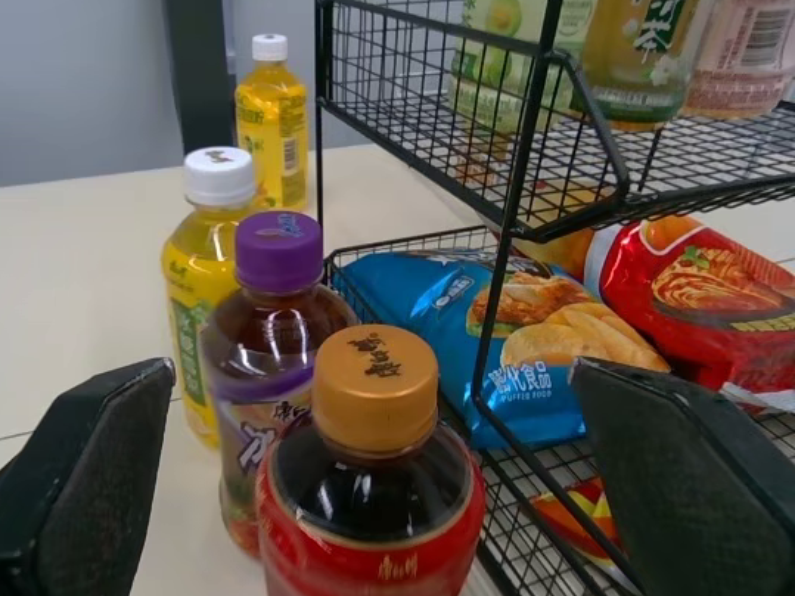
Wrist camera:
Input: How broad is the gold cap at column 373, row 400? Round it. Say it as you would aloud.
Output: three centimetres
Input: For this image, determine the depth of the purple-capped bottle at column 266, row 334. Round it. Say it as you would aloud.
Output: twenty centimetres
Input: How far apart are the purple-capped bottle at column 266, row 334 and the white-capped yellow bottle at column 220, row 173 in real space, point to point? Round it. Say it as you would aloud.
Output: eight centimetres
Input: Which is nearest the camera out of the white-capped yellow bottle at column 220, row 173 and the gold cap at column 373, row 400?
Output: the gold cap
